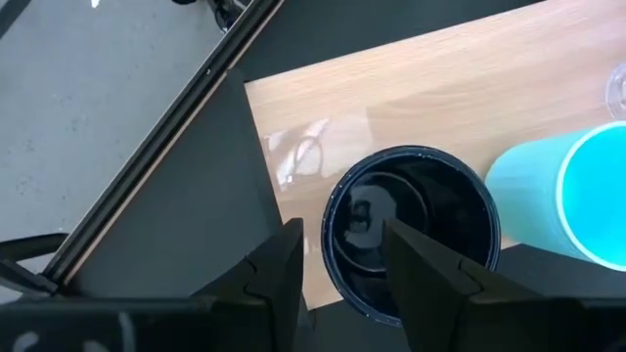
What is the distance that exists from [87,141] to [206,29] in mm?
630

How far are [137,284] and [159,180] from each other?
0.135 metres

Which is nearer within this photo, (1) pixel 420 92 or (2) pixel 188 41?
(1) pixel 420 92

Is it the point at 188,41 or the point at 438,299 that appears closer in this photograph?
the point at 438,299

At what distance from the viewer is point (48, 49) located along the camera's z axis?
47.81 inches

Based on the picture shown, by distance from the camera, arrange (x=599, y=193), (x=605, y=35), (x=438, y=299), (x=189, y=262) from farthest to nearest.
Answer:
(x=189, y=262) → (x=605, y=35) → (x=599, y=193) → (x=438, y=299)

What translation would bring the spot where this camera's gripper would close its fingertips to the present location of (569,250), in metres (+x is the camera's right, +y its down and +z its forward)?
(0.142, 0.024, 0.078)

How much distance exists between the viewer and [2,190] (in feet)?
3.927

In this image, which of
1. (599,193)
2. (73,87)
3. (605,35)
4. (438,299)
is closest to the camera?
(438,299)

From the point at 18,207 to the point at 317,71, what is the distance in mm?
1480

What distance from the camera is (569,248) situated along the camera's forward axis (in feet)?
0.609

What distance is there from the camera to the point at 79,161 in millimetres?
1204

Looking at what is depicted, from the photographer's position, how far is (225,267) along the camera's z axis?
1.322ft

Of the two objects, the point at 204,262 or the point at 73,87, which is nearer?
the point at 204,262

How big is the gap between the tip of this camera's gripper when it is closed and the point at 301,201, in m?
0.158

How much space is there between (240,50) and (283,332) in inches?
15.73

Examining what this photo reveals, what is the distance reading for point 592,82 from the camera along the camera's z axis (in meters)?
0.279

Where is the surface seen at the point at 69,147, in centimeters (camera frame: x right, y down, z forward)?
(-94.5, -12.4, 120.4)

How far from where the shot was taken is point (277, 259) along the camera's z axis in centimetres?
7.3

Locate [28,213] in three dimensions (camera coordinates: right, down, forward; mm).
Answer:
(-1096, 131, 1197)

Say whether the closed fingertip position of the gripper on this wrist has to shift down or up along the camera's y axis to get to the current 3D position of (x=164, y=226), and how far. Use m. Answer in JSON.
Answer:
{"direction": "down", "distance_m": 0.041}

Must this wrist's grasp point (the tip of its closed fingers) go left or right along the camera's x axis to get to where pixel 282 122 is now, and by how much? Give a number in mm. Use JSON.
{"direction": "left", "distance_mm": 38}

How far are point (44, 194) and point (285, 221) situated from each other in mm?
1382

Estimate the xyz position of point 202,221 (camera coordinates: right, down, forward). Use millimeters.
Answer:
(-144, 54, 404)

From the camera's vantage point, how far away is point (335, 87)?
0.271 metres

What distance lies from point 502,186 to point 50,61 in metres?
1.590

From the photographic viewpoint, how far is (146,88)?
121.4 cm
